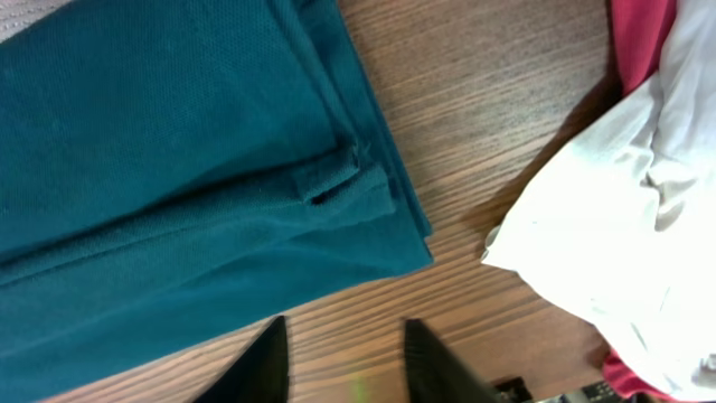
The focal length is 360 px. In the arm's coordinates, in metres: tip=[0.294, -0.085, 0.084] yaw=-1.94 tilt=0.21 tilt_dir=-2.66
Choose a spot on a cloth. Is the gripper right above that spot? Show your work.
Cloth: pixel (602, 240)
Where the gripper would land: (327, 189)
Error right in the picture ≈ 0.158 m
Error up in the picture ≈ -0.051 m
Picture right, in the arm's axes = (cos(yaw), sin(yaw)) = (cos(-1.94), sin(-1.94)) = (-0.361, -0.933)
Picture up, in the arm's axes = (-sin(yaw), cos(yaw)) = (0.933, -0.361)
Move = error right × picture right + error up × picture up = 0.158 × (-0.361, -0.933) + (-0.051) × (0.933, -0.361) = (-0.105, -0.129) m
Goal = tip + move = (0.294, -0.085) + (-0.105, -0.129) = (0.189, -0.214) m
Distance to move = √((-0.105)² + (-0.129)²) = 0.166 m
Lined up (within 0.02 m)? 0.166 ≥ 0.02, so no
